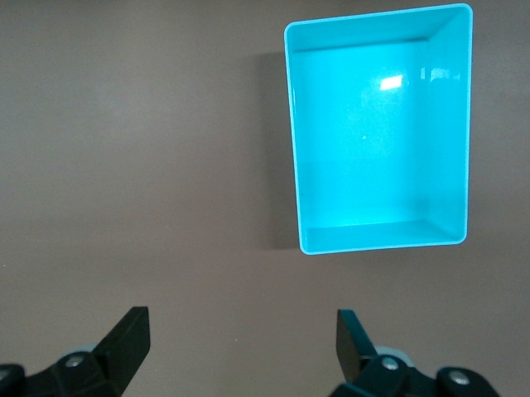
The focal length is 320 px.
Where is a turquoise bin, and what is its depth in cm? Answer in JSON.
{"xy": [379, 82], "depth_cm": 51.6}
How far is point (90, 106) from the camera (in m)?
0.544
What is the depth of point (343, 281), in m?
0.585
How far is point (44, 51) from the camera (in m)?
0.529
